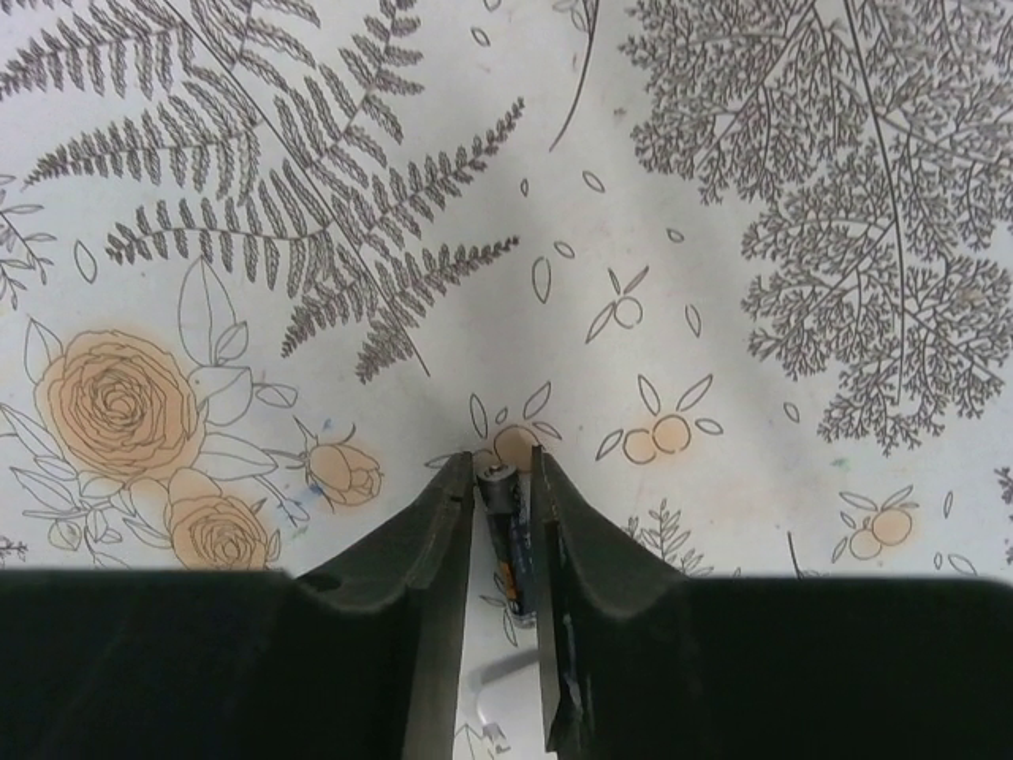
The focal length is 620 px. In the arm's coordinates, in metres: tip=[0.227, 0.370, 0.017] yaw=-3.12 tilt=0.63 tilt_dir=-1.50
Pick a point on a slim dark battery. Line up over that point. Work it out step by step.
Slim dark battery: pixel (507, 531)
Spot straight below the gripper: (501, 464)
Offset right in the image ≈ 0.001 m
Offset up in the image ≈ -0.017 m
Image right, in the arm's axes = (cos(yaw), sin(yaw)) = (cos(-3.12), sin(-3.12)) = (-1.000, -0.022)
Image up, in the arm's axes = (-sin(yaw), cos(yaw)) = (0.022, -1.000)
Move = offset right × image right + offset up × image up = 0.001 × (-1.000, -0.022) + (-0.017) × (0.022, -1.000) = (-0.001, 0.017) m
Target = tip + move = (0.227, 0.370) + (-0.001, 0.017) = (0.226, 0.387) m
Distance to move = √((-0.001)² + 0.017²) = 0.017 m
Lined up before moving (within 0.02 m)? 0.017 < 0.02, so yes
